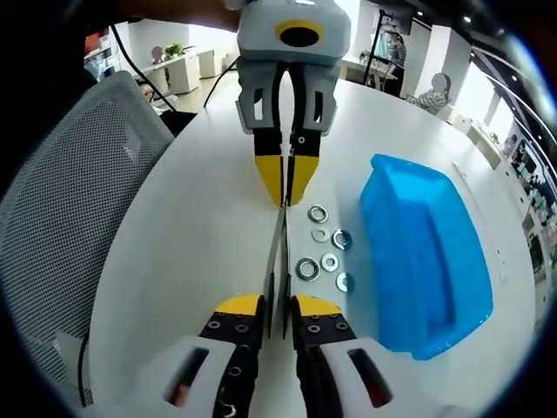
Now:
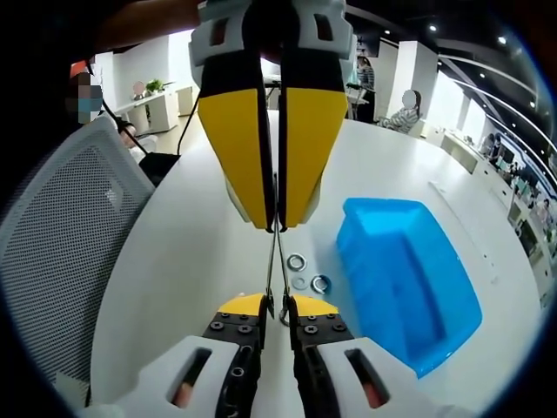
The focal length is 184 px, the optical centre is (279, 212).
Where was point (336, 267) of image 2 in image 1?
[358, 225]
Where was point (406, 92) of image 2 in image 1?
[437, 75]
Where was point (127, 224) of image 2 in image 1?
[143, 172]
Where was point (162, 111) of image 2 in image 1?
[182, 73]
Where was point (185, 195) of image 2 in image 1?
[206, 143]
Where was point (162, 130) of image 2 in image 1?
[182, 91]
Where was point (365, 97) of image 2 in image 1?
[393, 73]
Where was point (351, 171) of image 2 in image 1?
[377, 136]
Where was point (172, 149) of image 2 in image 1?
[192, 108]
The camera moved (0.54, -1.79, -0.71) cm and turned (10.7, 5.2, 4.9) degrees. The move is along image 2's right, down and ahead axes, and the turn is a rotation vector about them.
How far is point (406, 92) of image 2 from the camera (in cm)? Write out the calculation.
In image 1: (437, 75)
Lens distortion: too large to triangulate
Estimated depth ≈ 134.1 cm
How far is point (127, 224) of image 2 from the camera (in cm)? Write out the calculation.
In image 1: (143, 172)
Lens distortion: too large to triangulate
Estimated depth ≈ 19.7 cm
